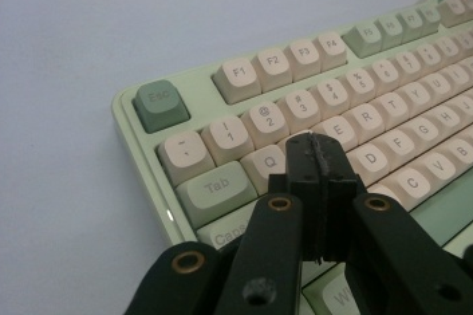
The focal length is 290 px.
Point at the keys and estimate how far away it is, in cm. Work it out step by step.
Pixel: (345, 128)
Endpoints: (324, 121), (357, 142)
Apparent size = sqrt((357 - 324)^2 + (142 - 121)^2) = 39 px
Actual size: about 1.8 cm
Distance = focal length * actual size / apparent size = 290 * 1.8 / 39 = 13.4 cm
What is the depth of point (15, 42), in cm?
17.4
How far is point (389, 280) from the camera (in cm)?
5.2
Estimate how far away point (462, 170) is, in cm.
14.0
